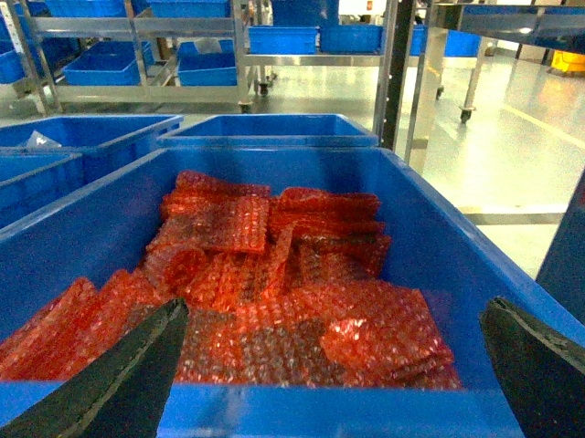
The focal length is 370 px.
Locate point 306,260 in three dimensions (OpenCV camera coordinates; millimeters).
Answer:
(9, 39, 423)

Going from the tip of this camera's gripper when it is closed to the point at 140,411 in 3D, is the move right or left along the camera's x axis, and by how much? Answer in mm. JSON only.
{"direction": "left", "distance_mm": 42}

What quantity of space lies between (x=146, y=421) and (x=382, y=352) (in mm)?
195

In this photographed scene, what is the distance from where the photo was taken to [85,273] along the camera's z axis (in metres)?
0.337

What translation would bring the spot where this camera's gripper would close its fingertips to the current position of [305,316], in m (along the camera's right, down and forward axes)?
(-0.003, 0.049, 0.191)

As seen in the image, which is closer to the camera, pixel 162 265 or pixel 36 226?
pixel 36 226

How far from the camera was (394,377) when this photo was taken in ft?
0.791

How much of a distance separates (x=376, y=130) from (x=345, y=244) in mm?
486

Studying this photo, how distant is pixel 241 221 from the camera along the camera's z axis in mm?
453

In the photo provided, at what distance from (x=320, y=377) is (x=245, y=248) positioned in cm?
19.8

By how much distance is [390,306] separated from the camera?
0.284 metres

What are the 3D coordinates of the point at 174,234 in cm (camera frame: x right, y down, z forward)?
(-15.0, 1.0, 44.1)

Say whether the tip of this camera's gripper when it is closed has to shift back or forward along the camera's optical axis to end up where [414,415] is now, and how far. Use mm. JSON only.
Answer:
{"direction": "forward", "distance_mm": 23}

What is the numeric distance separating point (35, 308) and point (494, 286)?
1.054 ft

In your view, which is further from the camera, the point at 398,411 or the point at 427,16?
the point at 427,16

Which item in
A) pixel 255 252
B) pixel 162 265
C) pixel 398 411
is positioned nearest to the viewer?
pixel 398 411

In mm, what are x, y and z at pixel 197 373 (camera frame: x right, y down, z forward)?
(-67, 98, 243)

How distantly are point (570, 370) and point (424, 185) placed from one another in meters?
0.320

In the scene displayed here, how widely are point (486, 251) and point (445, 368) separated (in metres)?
0.087

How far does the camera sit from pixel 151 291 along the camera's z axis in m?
0.317

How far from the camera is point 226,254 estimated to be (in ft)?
1.332

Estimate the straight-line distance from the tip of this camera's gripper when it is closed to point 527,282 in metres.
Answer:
0.154

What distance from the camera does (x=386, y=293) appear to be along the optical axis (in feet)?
0.996

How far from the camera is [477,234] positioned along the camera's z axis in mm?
264

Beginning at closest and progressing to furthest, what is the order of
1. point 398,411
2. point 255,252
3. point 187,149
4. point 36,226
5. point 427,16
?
point 398,411 → point 36,226 → point 255,252 → point 187,149 → point 427,16

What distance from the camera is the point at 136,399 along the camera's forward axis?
75mm

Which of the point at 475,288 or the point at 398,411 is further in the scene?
the point at 475,288
